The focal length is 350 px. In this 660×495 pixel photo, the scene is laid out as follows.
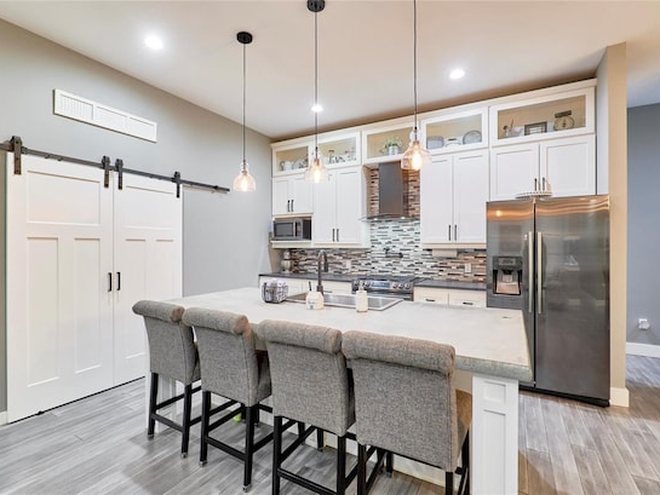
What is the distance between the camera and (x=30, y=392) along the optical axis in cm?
259

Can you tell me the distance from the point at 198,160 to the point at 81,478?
3128mm

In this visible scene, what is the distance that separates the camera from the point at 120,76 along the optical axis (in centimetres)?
321

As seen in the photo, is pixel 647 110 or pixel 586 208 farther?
pixel 647 110

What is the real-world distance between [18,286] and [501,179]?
439cm

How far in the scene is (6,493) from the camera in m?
1.82

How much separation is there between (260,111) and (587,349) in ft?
13.5

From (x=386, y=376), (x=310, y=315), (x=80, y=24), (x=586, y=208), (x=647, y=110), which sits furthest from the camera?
(x=647, y=110)

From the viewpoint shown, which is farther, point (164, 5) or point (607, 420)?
point (607, 420)

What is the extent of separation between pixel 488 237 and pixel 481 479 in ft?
7.73

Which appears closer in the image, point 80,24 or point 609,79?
point 80,24

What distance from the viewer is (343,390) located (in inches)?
62.9

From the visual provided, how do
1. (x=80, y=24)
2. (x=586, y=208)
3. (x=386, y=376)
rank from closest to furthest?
(x=386, y=376) < (x=80, y=24) < (x=586, y=208)

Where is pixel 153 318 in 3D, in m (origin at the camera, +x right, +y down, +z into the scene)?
(-1.14, 0.46, 2.20)

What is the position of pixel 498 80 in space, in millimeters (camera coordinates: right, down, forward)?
(1649, -1645, 3506)

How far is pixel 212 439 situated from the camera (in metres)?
2.07

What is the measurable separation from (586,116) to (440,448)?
3.44m

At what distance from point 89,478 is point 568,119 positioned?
4786 millimetres

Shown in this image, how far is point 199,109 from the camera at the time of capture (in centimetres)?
403

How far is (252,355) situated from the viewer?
1.88 metres

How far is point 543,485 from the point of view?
201 cm

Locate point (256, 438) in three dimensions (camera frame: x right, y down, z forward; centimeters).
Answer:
(-51, 132, 238)

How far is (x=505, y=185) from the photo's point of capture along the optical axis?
145 inches
